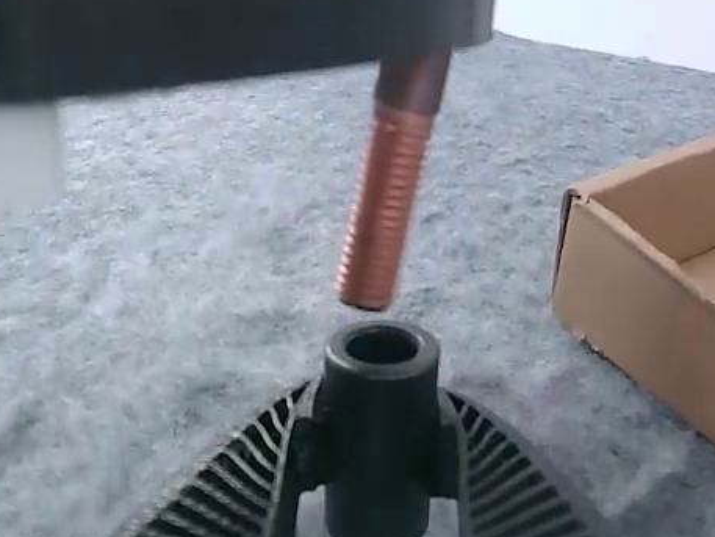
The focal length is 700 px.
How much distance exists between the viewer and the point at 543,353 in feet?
0.636

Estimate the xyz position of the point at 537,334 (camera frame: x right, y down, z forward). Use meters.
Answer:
(0.052, 0.019, 0.201)

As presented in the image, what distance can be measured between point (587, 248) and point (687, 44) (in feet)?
0.901

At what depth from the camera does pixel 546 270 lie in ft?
0.746

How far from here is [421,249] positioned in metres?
0.242

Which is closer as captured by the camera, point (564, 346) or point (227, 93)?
point (564, 346)

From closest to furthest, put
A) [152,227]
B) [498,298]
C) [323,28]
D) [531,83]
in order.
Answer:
[323,28] < [498,298] < [152,227] < [531,83]

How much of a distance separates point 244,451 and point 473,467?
0.033 m

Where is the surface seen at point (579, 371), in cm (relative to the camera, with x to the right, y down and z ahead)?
(6.0, 2.8, 18.7)

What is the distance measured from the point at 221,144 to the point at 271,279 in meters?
0.117

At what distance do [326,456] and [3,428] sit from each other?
0.105 metres

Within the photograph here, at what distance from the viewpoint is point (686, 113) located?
1.093 ft

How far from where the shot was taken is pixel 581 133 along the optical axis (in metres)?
0.318

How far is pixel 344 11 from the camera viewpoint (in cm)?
6.2

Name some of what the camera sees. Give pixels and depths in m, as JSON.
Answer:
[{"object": "sleeve", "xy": [379, 367], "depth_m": 0.113}]

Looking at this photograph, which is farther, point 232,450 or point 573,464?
point 573,464

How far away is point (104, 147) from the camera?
0.330 m

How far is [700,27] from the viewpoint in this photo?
0.377m
